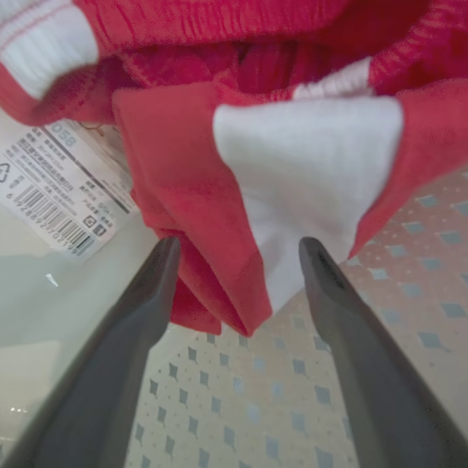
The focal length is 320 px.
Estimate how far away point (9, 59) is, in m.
0.09
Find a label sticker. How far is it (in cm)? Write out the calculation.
Location: (60, 186)
Edges: (25, 222), (95, 152)
Span in the image = √((95 - 25)² + (222 - 152)²) = 99 px
Real span ≈ 4.9 cm
Distance = focal length · real span / span in the image = 320 · 4.9 / 99 = 15.8 cm
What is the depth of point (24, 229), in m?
0.16
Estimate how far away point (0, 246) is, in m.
0.15
